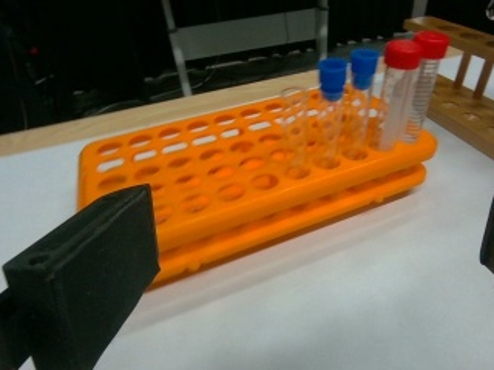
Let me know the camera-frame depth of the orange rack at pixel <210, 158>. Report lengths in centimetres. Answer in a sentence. The distance from the camera to the orange rack at pixel <210, 158> is 24.3 centimetres.
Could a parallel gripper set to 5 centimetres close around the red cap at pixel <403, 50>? Yes.
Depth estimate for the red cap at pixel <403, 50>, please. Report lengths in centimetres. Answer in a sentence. From where the picture was taken, the red cap at pixel <403, 50> is about 18.6 centimetres away.
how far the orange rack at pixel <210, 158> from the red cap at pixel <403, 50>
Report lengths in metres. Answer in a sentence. The distance of the orange rack at pixel <210, 158> from the red cap at pixel <403, 50> is about 0.144 metres.
